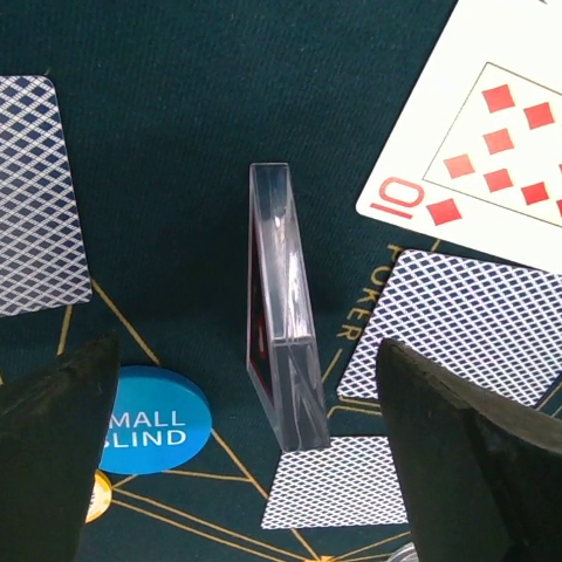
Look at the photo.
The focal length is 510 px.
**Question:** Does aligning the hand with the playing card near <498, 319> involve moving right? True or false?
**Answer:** True

